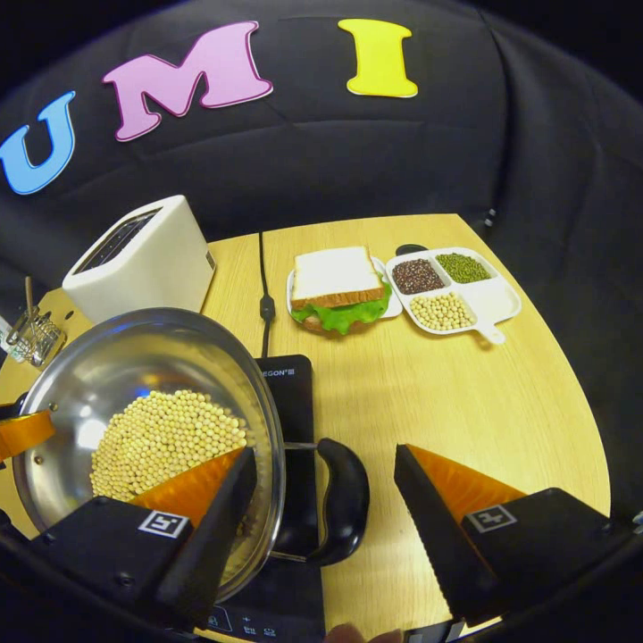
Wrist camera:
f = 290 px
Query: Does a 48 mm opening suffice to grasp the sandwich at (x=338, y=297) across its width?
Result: No
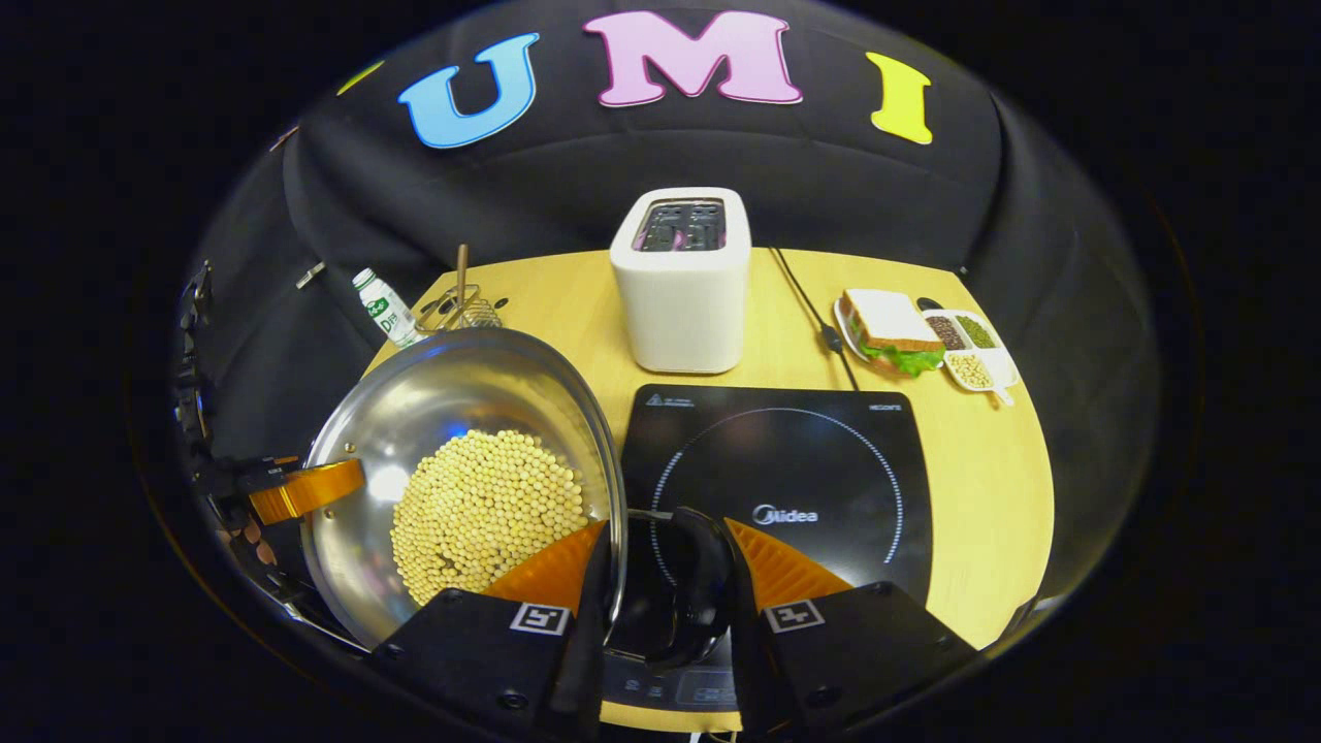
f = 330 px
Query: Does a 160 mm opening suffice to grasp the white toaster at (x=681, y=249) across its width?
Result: Yes
